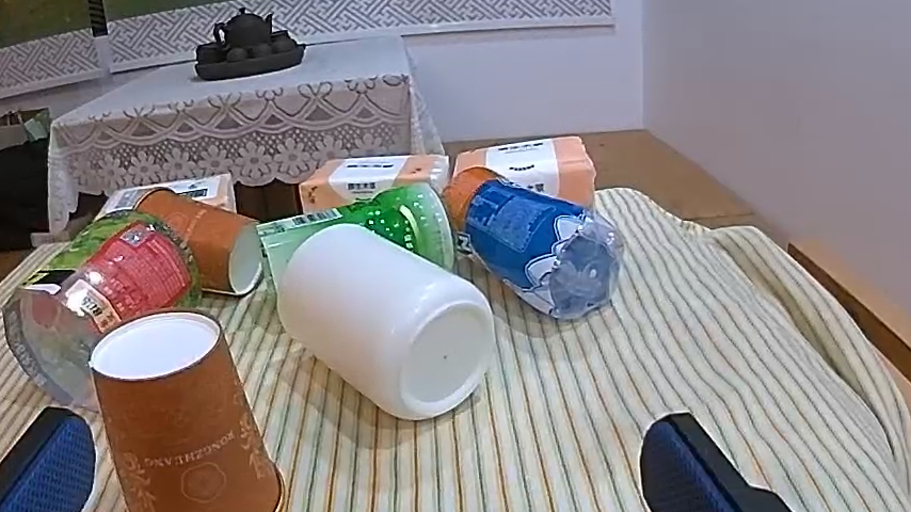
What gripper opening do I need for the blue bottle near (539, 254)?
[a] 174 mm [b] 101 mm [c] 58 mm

[c] 58 mm

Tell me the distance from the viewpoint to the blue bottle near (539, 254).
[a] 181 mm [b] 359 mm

[b] 359 mm

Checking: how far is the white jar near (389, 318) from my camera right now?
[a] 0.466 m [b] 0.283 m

[b] 0.283 m

